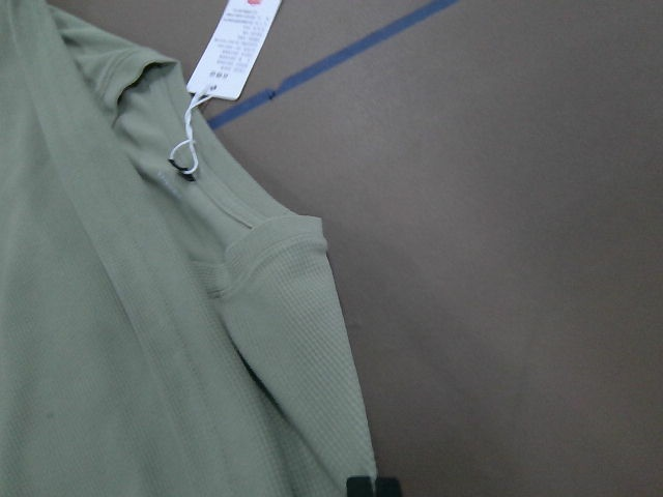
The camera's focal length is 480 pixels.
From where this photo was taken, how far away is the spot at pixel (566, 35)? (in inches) 11.4 in
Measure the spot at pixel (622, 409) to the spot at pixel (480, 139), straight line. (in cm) 15.4 cm
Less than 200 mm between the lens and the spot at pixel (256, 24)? No
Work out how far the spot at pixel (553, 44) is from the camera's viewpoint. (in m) 0.288 m
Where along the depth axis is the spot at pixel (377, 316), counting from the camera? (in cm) 24.4 cm
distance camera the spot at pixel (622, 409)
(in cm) 21.3 cm
